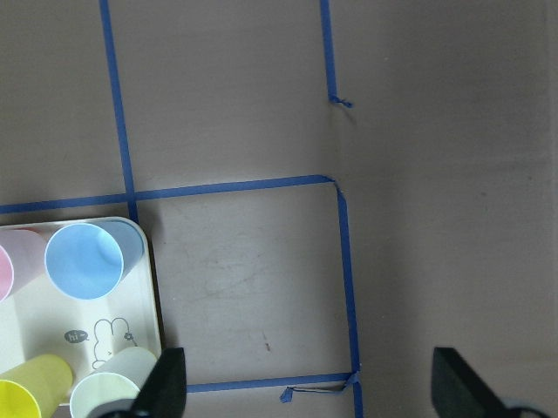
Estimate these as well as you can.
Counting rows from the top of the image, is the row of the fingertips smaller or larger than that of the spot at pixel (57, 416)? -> Smaller.
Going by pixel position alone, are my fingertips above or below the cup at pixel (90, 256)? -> Below.
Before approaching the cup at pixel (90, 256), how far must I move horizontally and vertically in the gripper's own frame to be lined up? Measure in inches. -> Left by 9.0 in and down by 1.1 in.
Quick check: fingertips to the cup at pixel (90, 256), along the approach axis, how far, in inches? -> 11.5 in.
